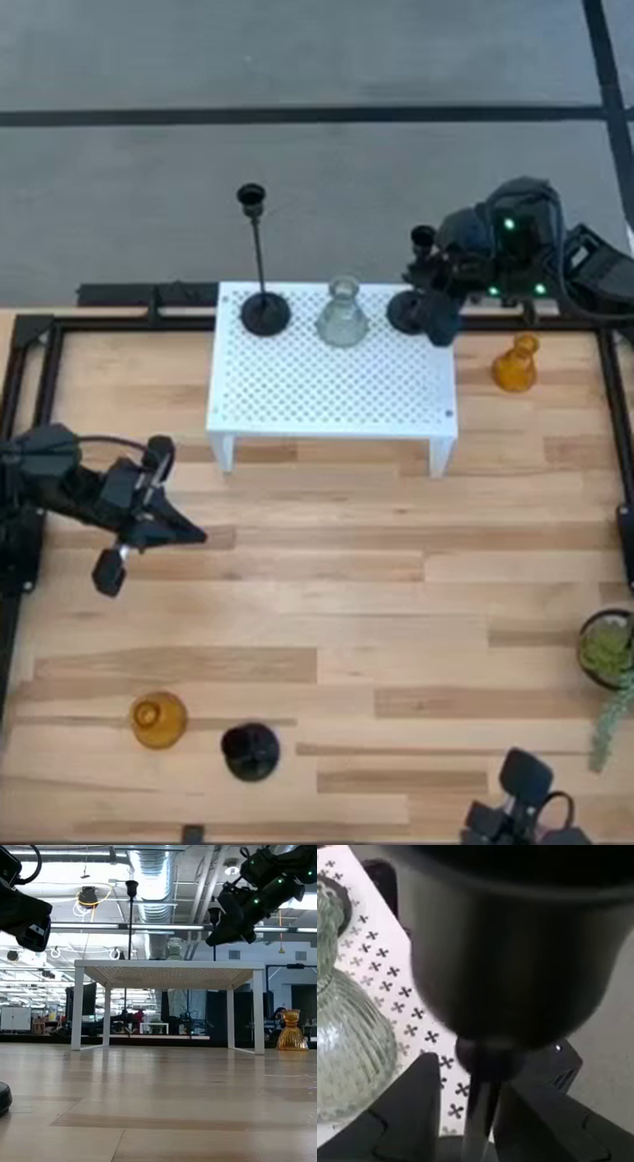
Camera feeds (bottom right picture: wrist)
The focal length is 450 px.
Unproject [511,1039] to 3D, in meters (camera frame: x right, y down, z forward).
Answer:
(0.005, 0.005, 0.068)

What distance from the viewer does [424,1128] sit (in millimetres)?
70

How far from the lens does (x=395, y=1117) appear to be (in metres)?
0.070

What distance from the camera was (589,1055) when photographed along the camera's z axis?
129.0 cm

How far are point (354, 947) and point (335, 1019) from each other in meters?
0.090

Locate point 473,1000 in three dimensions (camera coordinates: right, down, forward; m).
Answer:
(0.000, 0.000, 0.064)

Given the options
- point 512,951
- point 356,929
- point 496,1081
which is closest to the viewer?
point 512,951

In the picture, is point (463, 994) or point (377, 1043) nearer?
point (463, 994)

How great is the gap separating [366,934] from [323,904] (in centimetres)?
11.6

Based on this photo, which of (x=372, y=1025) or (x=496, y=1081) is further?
(x=372, y=1025)

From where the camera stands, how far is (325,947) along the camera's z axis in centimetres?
13.7

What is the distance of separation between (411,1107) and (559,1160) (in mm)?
25

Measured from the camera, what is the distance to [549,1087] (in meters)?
0.088

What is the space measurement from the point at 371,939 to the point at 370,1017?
0.282ft

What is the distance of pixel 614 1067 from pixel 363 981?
114.7 cm

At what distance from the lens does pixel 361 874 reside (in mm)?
286

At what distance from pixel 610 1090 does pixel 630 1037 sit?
0.635 feet

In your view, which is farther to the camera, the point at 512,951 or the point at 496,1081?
the point at 496,1081

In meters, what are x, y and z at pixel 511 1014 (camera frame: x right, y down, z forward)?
(0.005, 0.002, 0.065)

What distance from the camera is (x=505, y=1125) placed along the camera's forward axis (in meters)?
0.091

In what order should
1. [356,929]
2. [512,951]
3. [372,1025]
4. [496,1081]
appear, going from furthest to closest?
[356,929]
[372,1025]
[496,1081]
[512,951]

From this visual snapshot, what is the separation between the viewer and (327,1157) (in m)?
0.057

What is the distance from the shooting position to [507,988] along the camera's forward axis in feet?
0.200
